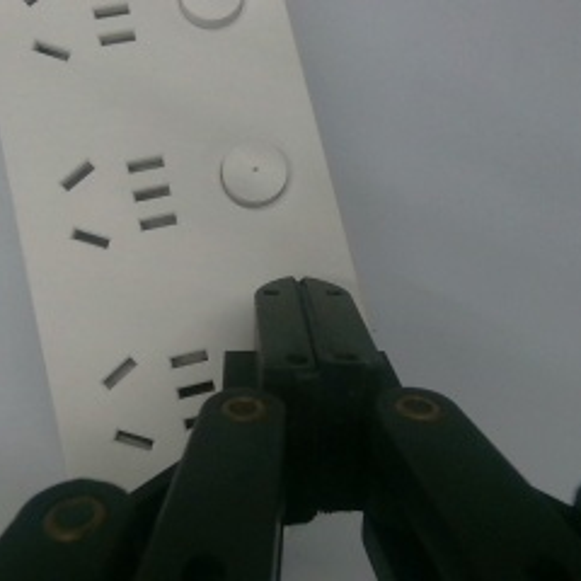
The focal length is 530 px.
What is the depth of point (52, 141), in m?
0.109
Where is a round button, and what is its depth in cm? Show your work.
Pixel: (252, 173)
Edges: (221, 176), (286, 176)
Apparent size = 286 − 221 = 65 px
Actual size ≈ 1.4 cm
Distance from the camera = focal length × actual size / apparent size = 530 × 1.4 / 65 = 11.4 cm
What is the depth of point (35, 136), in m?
0.109
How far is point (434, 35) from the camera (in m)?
0.156
